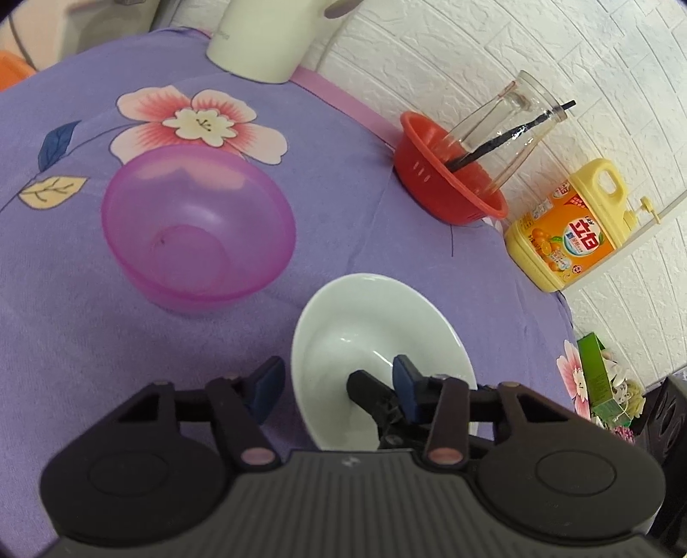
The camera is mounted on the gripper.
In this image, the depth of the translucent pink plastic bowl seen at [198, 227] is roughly 0.181 m.
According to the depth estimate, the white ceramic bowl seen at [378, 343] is 0.182 m from the camera.
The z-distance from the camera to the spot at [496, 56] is 0.345 m.
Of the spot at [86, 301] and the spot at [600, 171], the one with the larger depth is the spot at [600, 171].
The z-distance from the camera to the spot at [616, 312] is 0.621 m.
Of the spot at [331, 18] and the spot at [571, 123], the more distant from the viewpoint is the spot at [571, 123].
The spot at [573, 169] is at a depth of 0.433 m.
